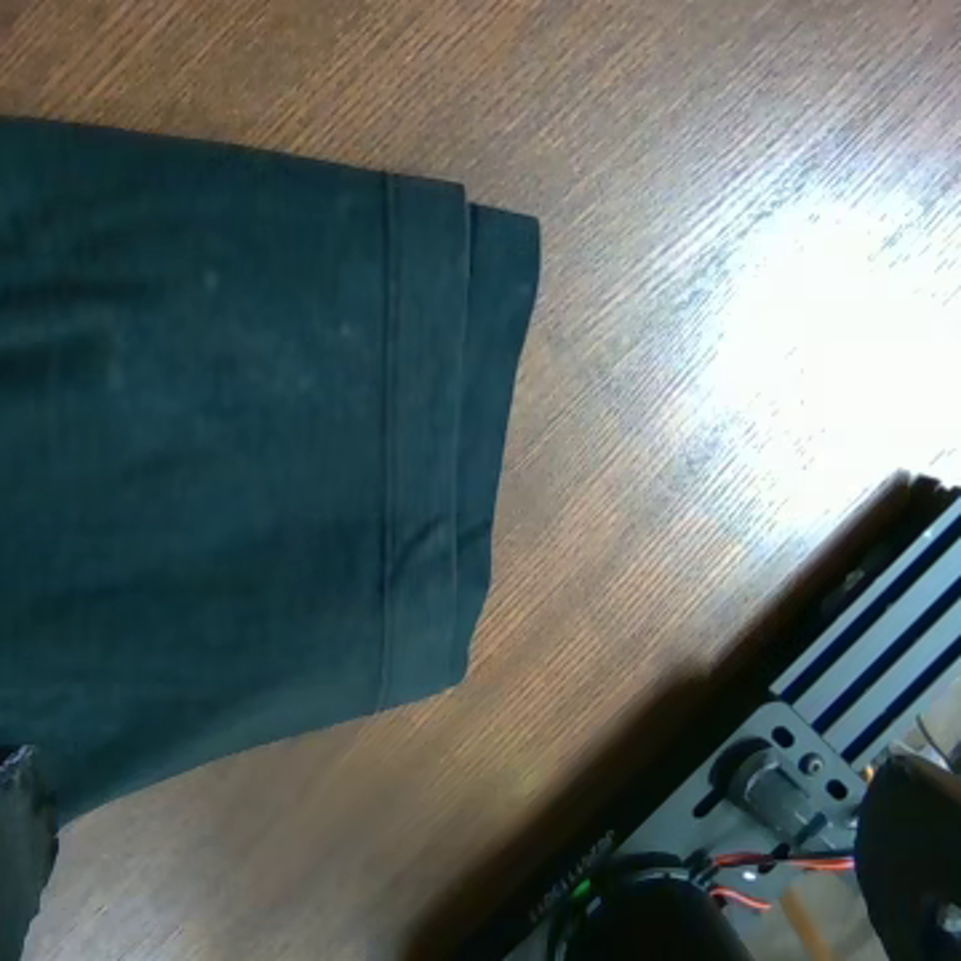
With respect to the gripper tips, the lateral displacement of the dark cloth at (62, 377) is 0.119 meters left.
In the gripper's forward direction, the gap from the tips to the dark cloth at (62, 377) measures 0.175 meters.
